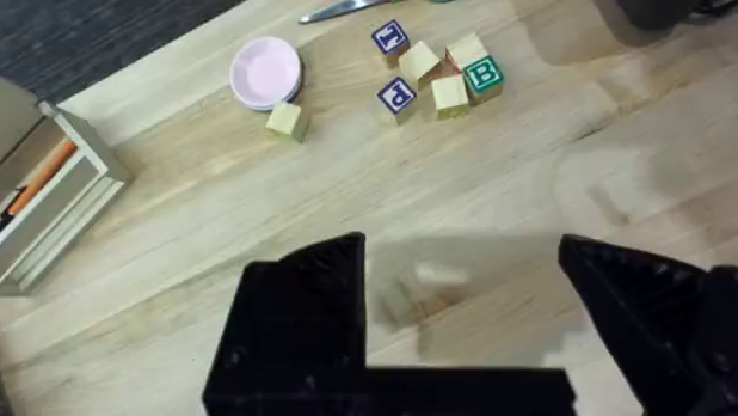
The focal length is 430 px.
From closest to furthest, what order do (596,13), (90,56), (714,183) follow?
(714,183) < (596,13) < (90,56)

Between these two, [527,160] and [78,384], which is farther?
[78,384]

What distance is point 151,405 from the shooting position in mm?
439

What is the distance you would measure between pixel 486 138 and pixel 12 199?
53.9 centimetres

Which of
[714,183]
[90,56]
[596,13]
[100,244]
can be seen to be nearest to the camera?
[714,183]

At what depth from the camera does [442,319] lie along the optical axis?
1.328ft

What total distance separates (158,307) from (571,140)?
17.77 inches

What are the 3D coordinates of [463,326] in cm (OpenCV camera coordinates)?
(8.7, 11.0, 40.0)

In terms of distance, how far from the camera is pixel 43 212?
1.546 feet

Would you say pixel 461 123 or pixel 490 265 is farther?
pixel 461 123

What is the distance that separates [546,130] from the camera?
0.42 m

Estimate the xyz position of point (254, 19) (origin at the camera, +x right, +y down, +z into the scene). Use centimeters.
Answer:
(-13.2, -21.8, 50.6)

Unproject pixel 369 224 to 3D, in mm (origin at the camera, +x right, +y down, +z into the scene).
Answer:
(1, 16, 435)

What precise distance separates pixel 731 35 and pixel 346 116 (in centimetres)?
36.8

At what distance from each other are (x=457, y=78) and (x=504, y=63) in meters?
0.06

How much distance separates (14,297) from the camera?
0.48m

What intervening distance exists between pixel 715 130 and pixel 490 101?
7.84 inches

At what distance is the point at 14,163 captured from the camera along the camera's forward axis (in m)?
0.49

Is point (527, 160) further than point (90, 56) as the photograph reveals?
No

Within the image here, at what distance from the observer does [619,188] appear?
1.312 ft

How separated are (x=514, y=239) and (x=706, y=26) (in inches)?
10.61

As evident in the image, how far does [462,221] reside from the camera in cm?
41.9

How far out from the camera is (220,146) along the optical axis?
1.585ft
